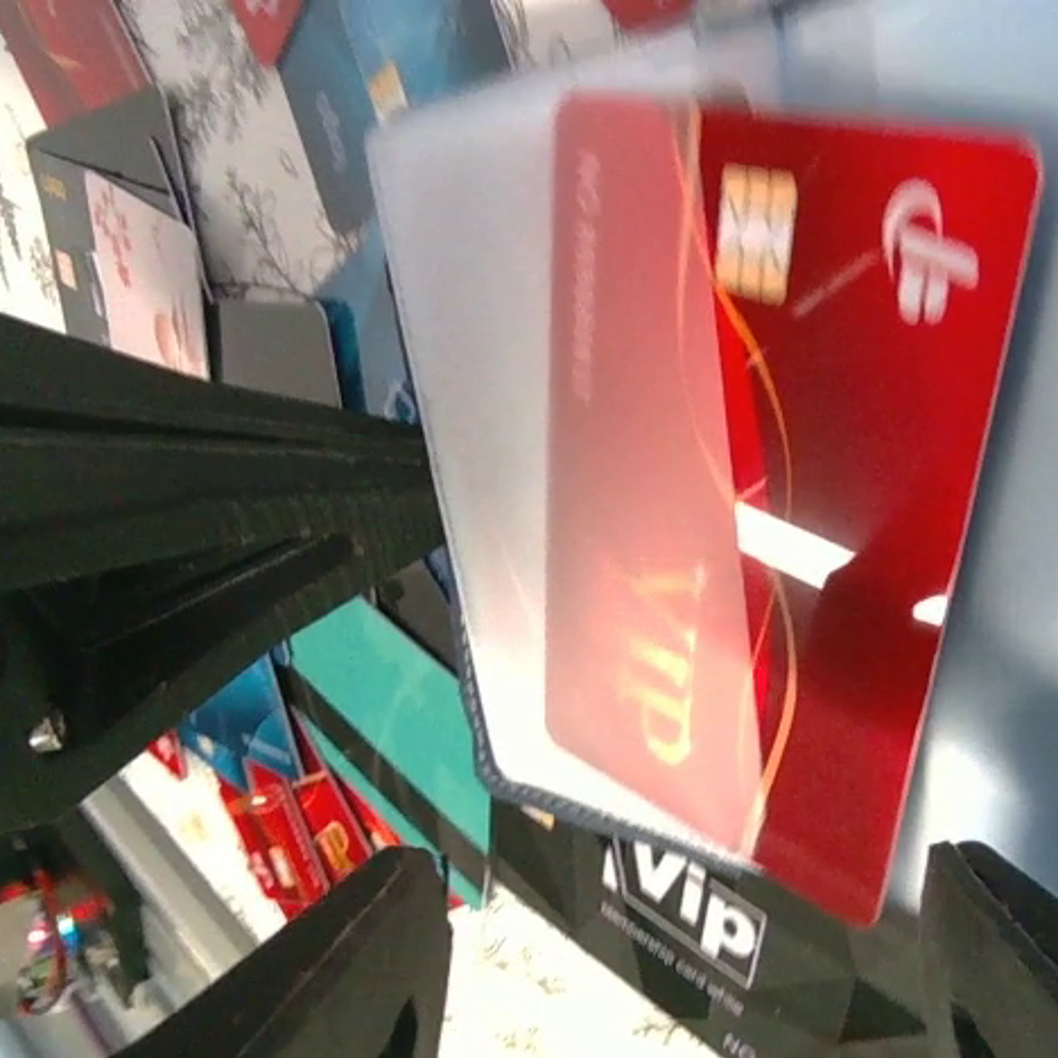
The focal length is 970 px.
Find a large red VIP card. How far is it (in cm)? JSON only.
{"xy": [787, 254], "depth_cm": 9.4}
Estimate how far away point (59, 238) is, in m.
0.240
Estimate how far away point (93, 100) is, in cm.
21.1
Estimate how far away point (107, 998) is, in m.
0.433
